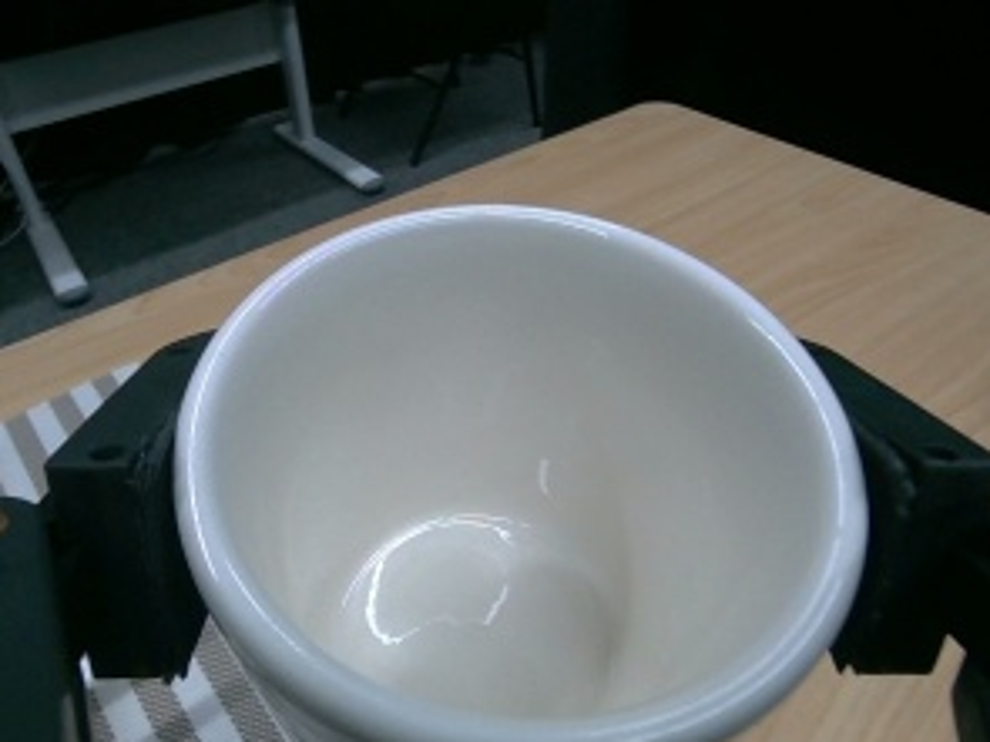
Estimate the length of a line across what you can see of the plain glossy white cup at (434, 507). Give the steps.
Physical span ≈ 7.0 cm
Edges: (183, 527), (858, 475)
Span in the image = sqrt((858 - 183)^2 + (527 - 475)^2) = 677 px
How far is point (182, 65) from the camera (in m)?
1.890
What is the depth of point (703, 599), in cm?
9.2
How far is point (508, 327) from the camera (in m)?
0.108
